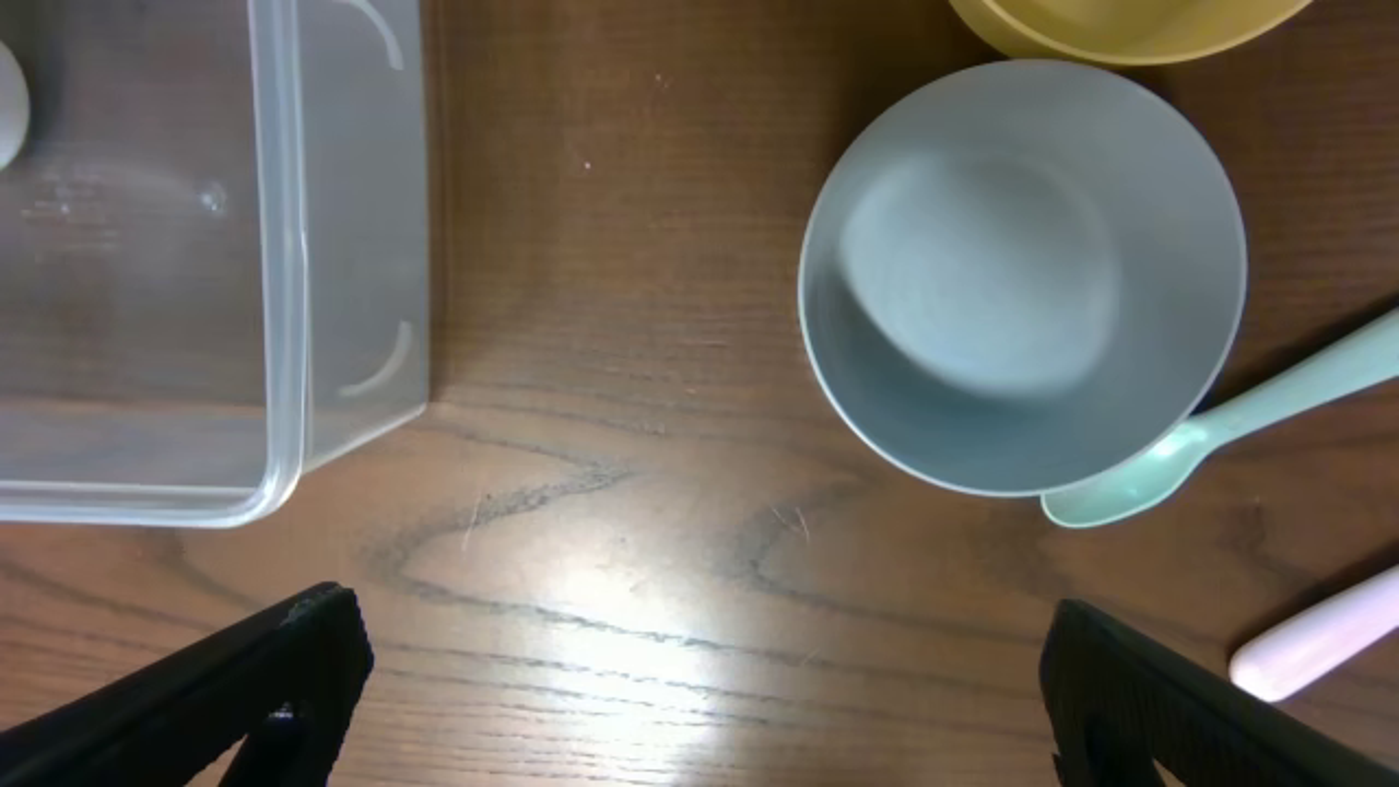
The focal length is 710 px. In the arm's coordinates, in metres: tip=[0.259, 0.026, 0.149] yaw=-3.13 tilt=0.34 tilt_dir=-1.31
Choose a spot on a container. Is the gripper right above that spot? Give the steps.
Container: pixel (328, 261)
Spot straight below the gripper: (735, 442)
Gap right in the image ≈ -0.136 m
Gap up in the image ≈ 0.064 m
Image right, in the arm's axes = (cos(yaw), sin(yaw)) = (cos(-3.13), sin(-3.13)) = (-1.000, -0.012)
Image up, in the arm's axes = (-sin(yaw), cos(yaw)) = (0.012, -1.000)
Move = gap right × image right + gap up × image up = -0.136 × (-1.000, -0.012) + 0.064 × (0.012, -1.000) = (0.137, -0.062) m
Goal = tip + move = (0.259, 0.026) + (0.137, -0.062) = (0.396, -0.036) m
Distance to move = √(0.137² + (-0.062)²) = 0.150 m
Lined up (within 0.02 m)? 0.150 ≥ 0.02, so no
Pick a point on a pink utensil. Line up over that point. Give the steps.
Pink utensil: pixel (1323, 635)
Spot straight below the gripper: (735, 442)
Gap right in the image ≈ 0.199 m
Gap up in the image ≈ -0.060 m
Image right, in the arm's axes = (cos(yaw), sin(yaw)) = (cos(-3.13), sin(-3.13)) = (-1.000, -0.012)
Image up, in the arm's axes = (-sin(yaw), cos(yaw)) = (0.012, -1.000)
Move = gap right × image right + gap up × image up = 0.199 × (-1.000, -0.012) + (-0.060) × (0.012, -1.000) = (-0.200, 0.058) m
Goal = tip + move = (0.259, 0.026) + (-0.200, 0.058) = (0.059, 0.084) m
Distance to move = √((-0.200)² + 0.058²) = 0.208 m
Lined up to begin with (within 0.02 m)? 0.208 ≥ 0.02, so no
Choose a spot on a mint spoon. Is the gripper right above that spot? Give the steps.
Mint spoon: pixel (1225, 427)
Spot straight below the gripper: (735, 442)
Gap right in the image ≈ 0.161 m
Gap up in the image ≈ 0.011 m
Image right, in the arm's axes = (cos(yaw), sin(yaw)) = (cos(-3.13), sin(-3.13)) = (-1.000, -0.012)
Image up, in the arm's axes = (-sin(yaw), cos(yaw)) = (0.012, -1.000)
Move = gap right × image right + gap up × image up = 0.161 × (-1.000, -0.012) + 0.011 × (0.012, -1.000) = (-0.161, -0.013) m
Goal = tip + move = (0.259, 0.026) + (-0.161, -0.013) = (0.098, 0.013) m
Distance to move = √((-0.161)² + (-0.013)²) = 0.162 m
Lined up (within 0.02 m)? 0.162 ≥ 0.02, so no
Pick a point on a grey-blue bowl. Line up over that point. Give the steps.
Grey-blue bowl: pixel (1021, 276)
Spot straight below the gripper: (735, 442)
Gap right in the image ≈ 0.096 m
Gap up in the image ≈ 0.060 m
Image right, in the arm's axes = (cos(yaw), sin(yaw)) = (cos(-3.13), sin(-3.13)) = (-1.000, -0.012)
Image up, in the arm's axes = (-sin(yaw), cos(yaw)) = (0.012, -1.000)
Move = gap right × image right + gap up × image up = 0.096 × (-1.000, -0.012) + 0.060 × (0.012, -1.000) = (-0.095, -0.061) m
Goal = tip + move = (0.259, 0.026) + (-0.095, -0.061) = (0.164, -0.035) m
Distance to move = √((-0.095)² + (-0.061)²) = 0.113 m
Lined up to begin with (within 0.02 m)? 0.113 ≥ 0.02, so no
